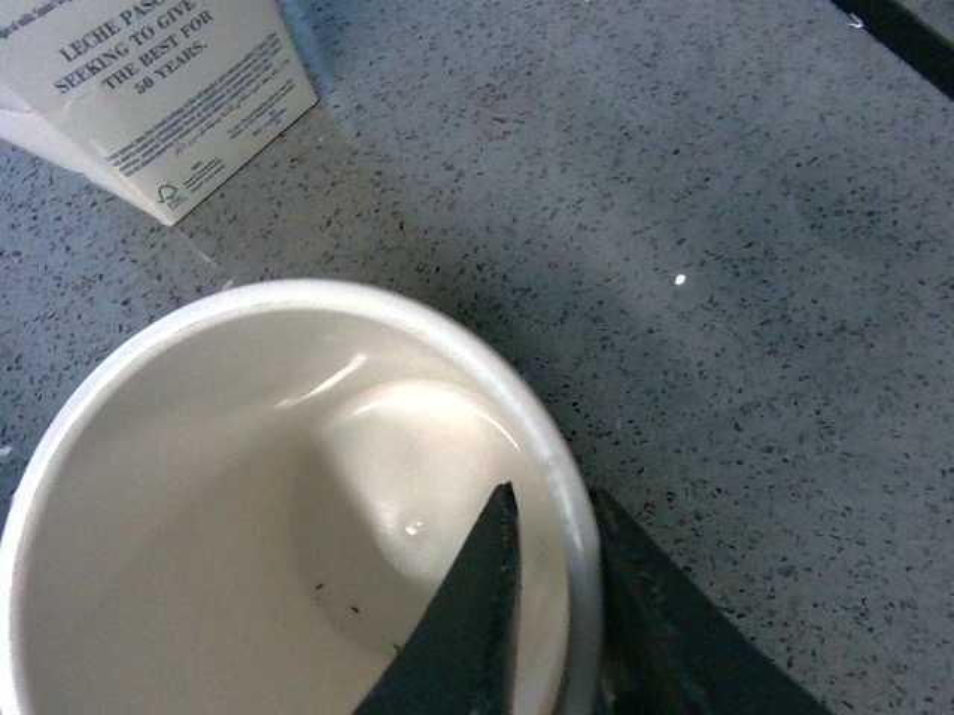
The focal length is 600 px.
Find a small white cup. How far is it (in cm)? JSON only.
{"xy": [187, 544], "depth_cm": 12.4}
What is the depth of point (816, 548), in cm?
17.3
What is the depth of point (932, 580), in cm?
17.0
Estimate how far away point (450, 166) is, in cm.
21.3
